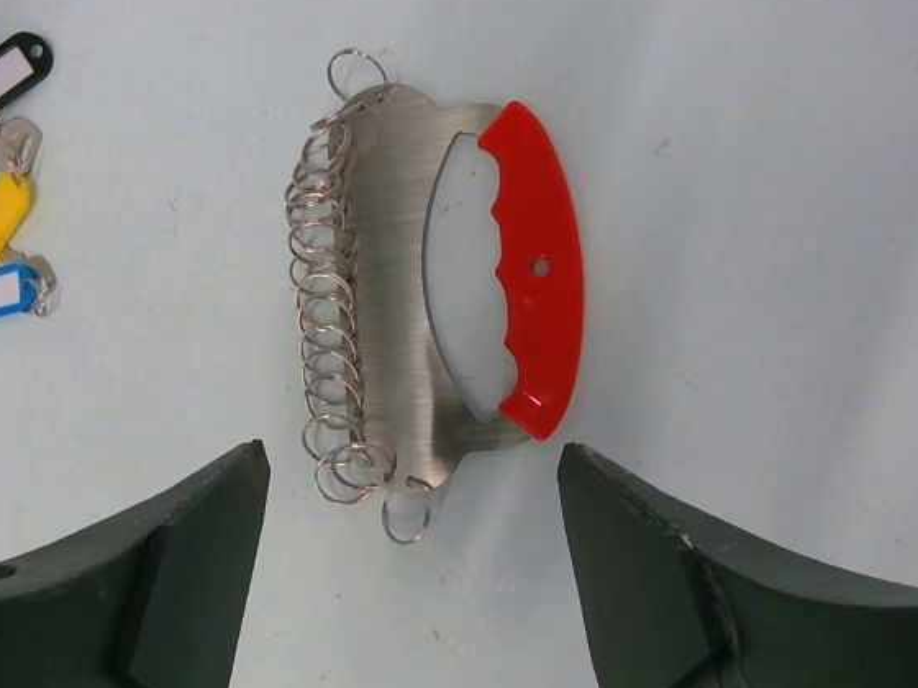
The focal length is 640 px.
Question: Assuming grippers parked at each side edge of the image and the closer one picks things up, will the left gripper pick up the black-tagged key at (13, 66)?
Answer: yes

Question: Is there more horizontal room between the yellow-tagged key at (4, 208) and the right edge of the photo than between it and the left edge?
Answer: yes

